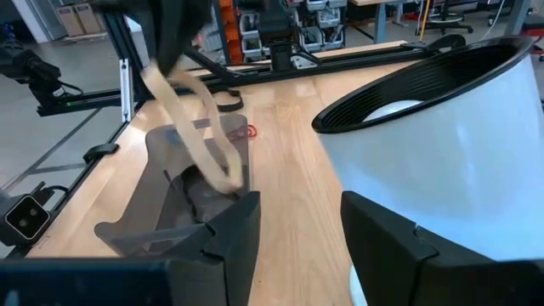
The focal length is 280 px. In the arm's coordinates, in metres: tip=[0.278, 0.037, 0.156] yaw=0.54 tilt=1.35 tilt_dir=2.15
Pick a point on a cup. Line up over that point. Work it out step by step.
Cup: pixel (442, 127)
Going straight down, the gripper lands: below the picture
Error right in the picture ≈ 0.058 m
Error up in the picture ≈ 0.011 m
Picture right, in the arm's axes = (cos(yaw), sin(yaw)) = (cos(0.54), sin(0.54)) = (0.858, 0.514)
Picture up, in the arm's axes = (-sin(yaw), cos(yaw)) = (-0.514, 0.858)
Move = error right · picture right + error up · picture up = 0.058 · (0.858, 0.514) + 0.011 · (-0.514, 0.858) = (0.044, 0.039) m
Goal = tip + move = (0.278, 0.037) + (0.044, 0.039) = (0.322, 0.076) m
Length of the move = √(0.044² + 0.039²) = 0.059 m
Lined up before the move (within 0.02 m)? 0.059 ≥ 0.02, so no
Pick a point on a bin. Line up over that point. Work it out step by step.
Bin: pixel (161, 222)
Going straight down, the gripper lands: below the picture
Error right in the picture ≈ -0.175 m
Error up in the picture ≈ 0.154 m
Picture right, in the arm's axes = (cos(yaw), sin(yaw)) = (cos(0.54), sin(0.54)) = (0.858, 0.514)
Picture up, in the arm's axes = (-sin(yaw), cos(yaw)) = (-0.514, 0.858)
Move = error right · picture right + error up · picture up = -0.175 · (0.858, 0.514) + 0.154 · (-0.514, 0.858) = (-0.229, 0.042) m
Goal = tip + move = (0.278, 0.037) + (-0.229, 0.042) = (0.049, 0.079) m
Length of the move = √((-0.229)² + 0.042²) = 0.233 m
Lined up before the move (within 0.02 m)? 0.233 ≥ 0.02, so no
